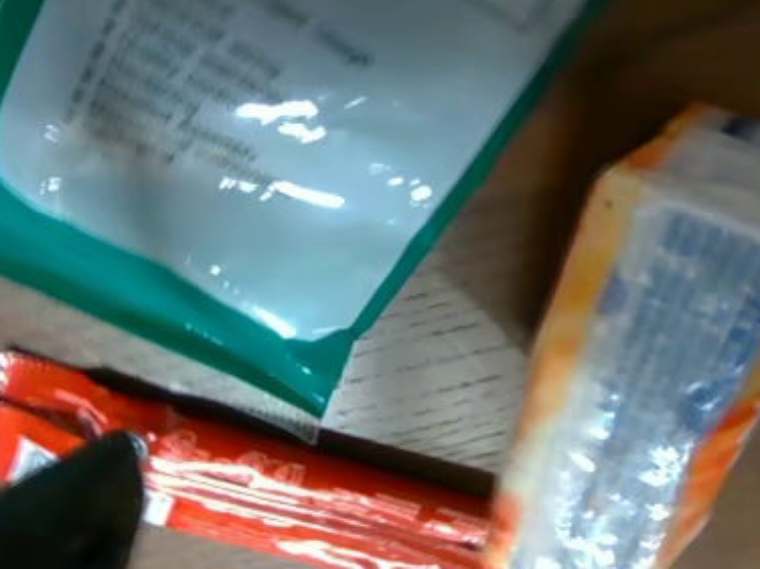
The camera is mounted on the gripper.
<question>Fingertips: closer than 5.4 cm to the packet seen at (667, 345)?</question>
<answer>Yes</answer>
